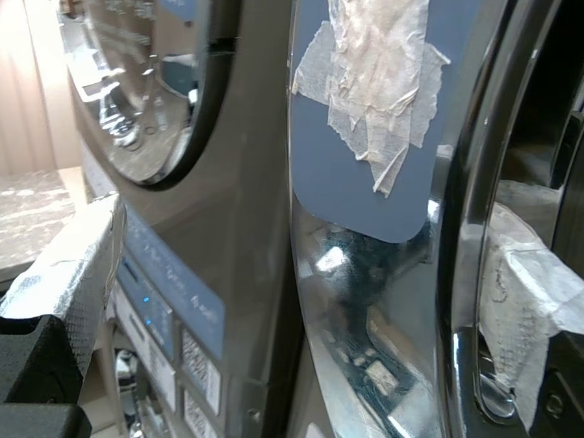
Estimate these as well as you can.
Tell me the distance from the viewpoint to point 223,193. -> 0.395 meters
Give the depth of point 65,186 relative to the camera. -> 1.228 meters
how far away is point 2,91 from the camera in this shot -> 1.213 meters
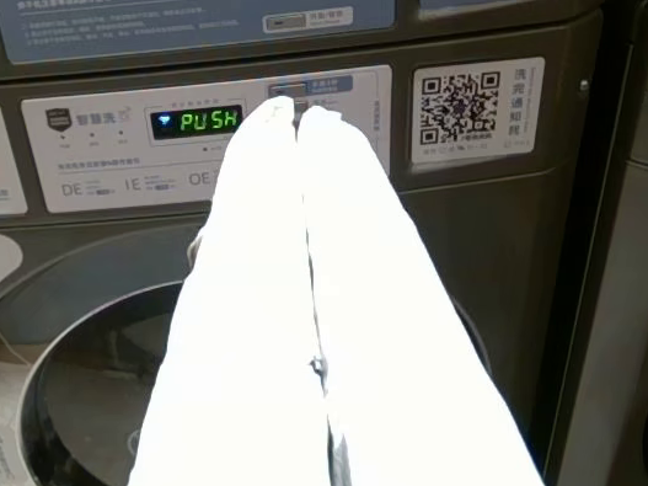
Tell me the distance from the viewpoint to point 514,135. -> 0.677 meters
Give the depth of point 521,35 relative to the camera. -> 0.621 meters
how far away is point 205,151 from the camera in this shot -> 0.632 meters
